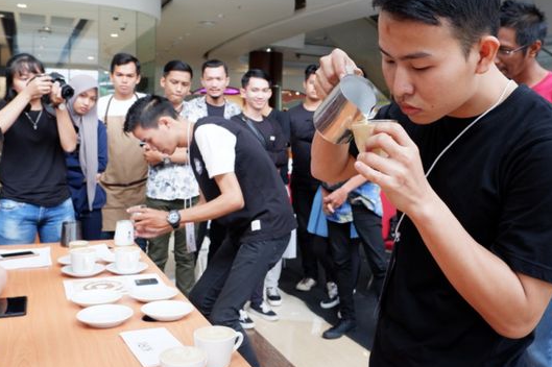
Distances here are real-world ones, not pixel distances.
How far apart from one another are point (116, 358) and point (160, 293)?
0.42 m

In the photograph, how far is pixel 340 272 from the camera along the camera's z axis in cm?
345

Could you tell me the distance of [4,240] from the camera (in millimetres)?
2800

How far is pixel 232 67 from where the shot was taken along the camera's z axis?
54.9 feet

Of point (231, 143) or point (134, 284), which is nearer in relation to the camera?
point (134, 284)

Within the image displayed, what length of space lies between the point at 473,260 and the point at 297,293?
3.51 meters

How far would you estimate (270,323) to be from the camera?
11.5 ft

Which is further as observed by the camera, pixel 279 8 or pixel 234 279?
pixel 279 8

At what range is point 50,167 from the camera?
2.89 metres

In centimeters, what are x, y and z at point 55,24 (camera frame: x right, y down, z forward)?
(-305, -220, 729)

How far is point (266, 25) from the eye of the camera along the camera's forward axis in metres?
10.2

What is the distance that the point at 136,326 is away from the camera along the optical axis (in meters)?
1.50

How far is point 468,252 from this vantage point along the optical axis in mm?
763

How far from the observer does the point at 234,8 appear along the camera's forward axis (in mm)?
8830

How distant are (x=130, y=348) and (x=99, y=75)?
681 cm

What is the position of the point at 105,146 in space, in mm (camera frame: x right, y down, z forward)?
(-1062, -233, 3326)

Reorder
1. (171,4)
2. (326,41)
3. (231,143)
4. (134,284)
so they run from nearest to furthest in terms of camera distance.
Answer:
1. (134,284)
2. (231,143)
3. (171,4)
4. (326,41)

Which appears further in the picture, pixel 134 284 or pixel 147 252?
pixel 147 252

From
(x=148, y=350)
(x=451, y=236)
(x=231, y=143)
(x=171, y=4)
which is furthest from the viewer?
(x=171, y=4)

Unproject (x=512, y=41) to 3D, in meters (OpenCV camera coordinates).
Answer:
(0.90, -0.54, 1.99)

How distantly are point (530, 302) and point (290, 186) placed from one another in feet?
12.0

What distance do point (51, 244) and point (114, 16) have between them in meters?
5.72

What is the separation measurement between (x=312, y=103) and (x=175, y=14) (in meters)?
6.09
